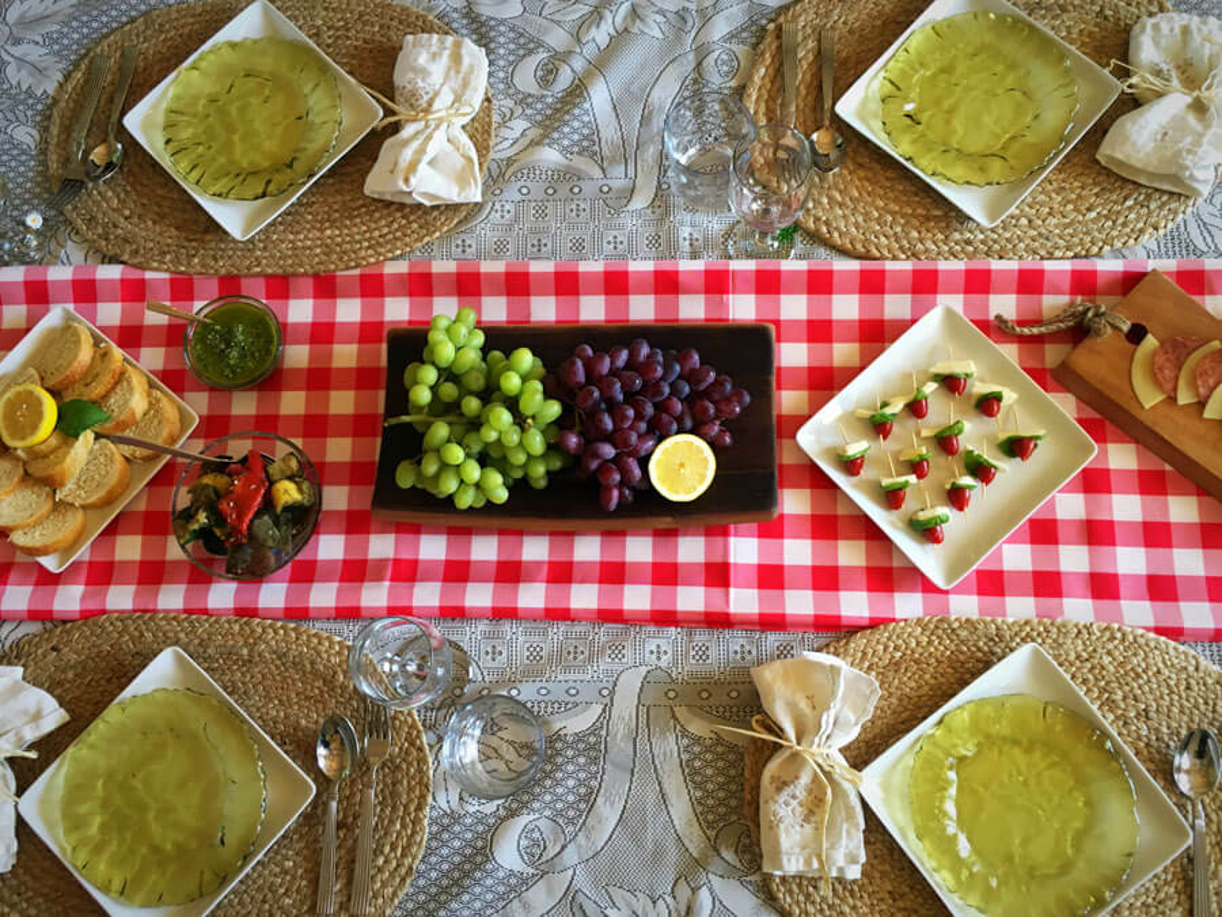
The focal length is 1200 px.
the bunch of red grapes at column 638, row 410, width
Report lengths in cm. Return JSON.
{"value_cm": 16.3}
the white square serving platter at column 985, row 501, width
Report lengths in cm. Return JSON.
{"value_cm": 25.7}
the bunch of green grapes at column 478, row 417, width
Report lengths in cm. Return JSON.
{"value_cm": 19.4}
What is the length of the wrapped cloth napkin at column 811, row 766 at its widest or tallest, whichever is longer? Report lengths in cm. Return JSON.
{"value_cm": 24.0}
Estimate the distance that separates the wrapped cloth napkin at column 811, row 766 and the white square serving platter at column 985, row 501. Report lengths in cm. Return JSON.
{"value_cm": 36.9}
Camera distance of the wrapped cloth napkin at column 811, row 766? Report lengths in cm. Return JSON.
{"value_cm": 130.1}
